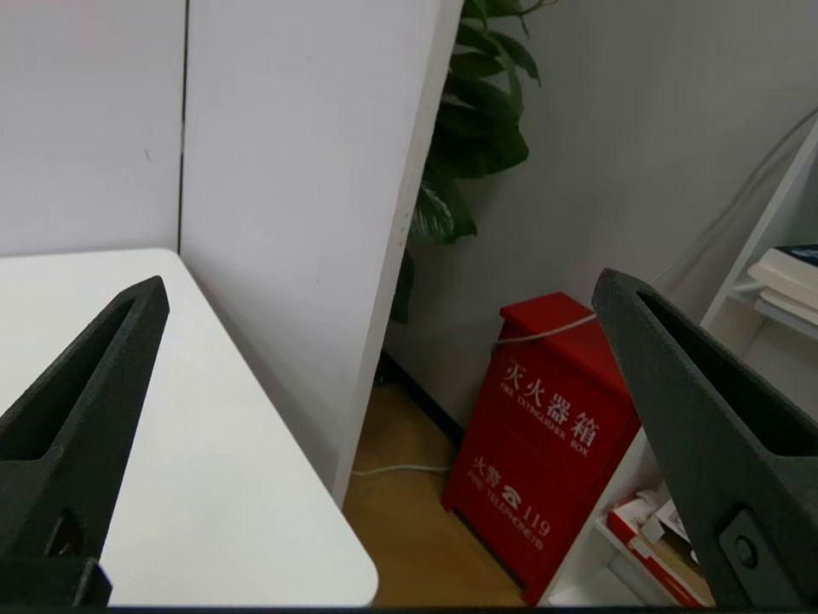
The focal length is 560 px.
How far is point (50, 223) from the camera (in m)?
0.733
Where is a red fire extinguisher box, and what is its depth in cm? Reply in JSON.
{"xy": [548, 425], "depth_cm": 108.4}
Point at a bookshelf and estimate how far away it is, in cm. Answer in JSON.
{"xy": [780, 217], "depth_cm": 73.8}
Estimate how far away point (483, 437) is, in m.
1.236
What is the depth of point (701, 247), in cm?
96.9
